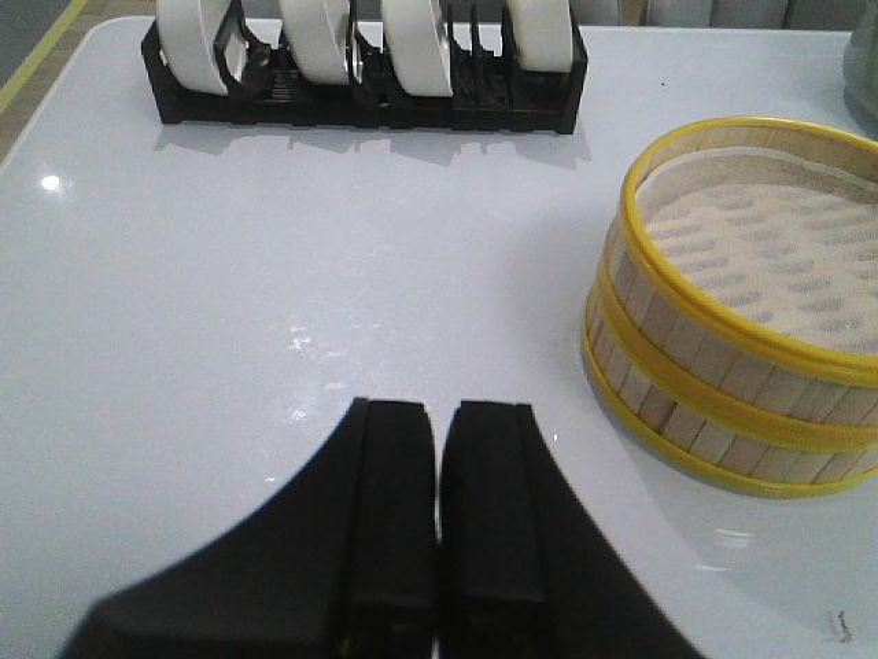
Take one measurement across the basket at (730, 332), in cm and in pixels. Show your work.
True size: about 23.2 cm
Edges: (730, 118), (730, 488)
Size in pixels = 488 - 118 = 370 px
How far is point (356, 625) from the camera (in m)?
0.072
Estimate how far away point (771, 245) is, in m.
0.432
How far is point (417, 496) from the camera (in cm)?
8.8
